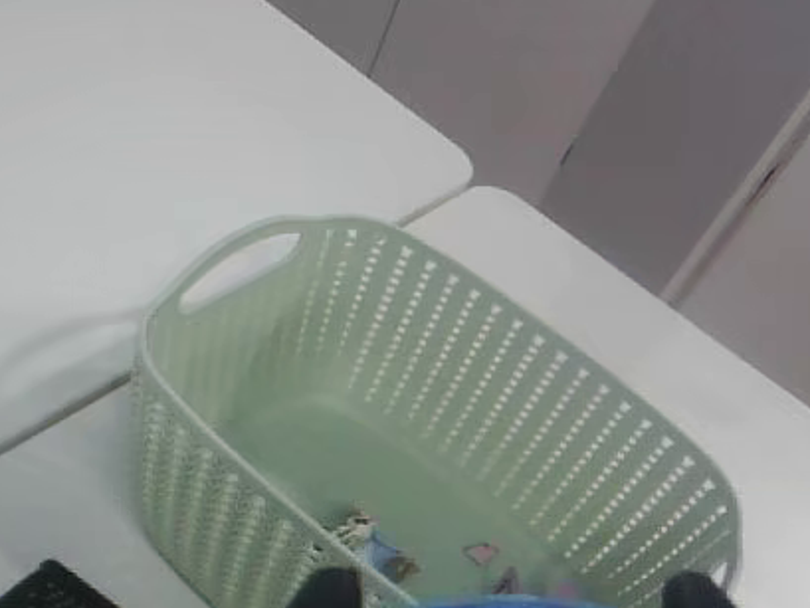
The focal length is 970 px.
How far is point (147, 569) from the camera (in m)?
0.360
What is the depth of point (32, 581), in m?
0.229
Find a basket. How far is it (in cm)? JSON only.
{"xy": [361, 375], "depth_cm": 44.8}
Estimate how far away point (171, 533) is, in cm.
33.9
